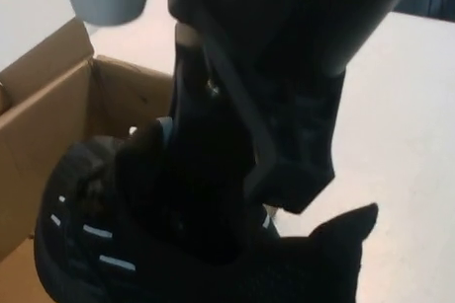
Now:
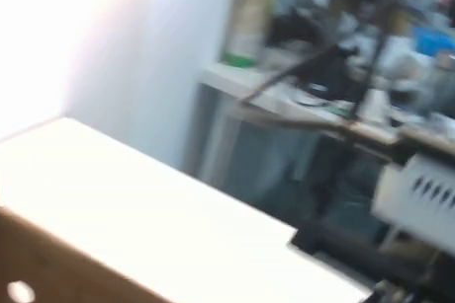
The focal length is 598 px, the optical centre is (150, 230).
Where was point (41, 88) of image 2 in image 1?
out of view
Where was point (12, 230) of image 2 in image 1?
[114, 76]
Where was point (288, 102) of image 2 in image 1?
out of view
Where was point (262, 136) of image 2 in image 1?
out of view
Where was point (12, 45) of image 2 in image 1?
out of view
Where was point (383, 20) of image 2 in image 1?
out of view
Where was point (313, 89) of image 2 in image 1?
out of view
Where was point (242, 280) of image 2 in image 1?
[369, 84]
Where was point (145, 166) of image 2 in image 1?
out of view
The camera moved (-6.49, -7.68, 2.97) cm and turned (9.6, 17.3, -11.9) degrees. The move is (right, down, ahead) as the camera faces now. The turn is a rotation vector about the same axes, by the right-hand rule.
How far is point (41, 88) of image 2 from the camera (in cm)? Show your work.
In image 1: out of view, so can't triangulate
Depth by eye ≈ 93.2 cm
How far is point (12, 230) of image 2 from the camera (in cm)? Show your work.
In image 1: (114, 76)
Lens distortion: small
Without the rotation = (114, 76) rotated by (-9.6, -17.3, 11.9) degrees = (-47, 150)
Shift in y = 150 - 230 = -80 px
Pixels from centre = 150 - 230 = -80 px
Depth = (focal length · move down - pixels from centre · move ahead) / shift = (598 · (-7.68) - (-80) · 2.97) / (-80) = (-4592.64 - (-237.6)) / (-80) = -4355.04 / (-80) = 54.4 cm
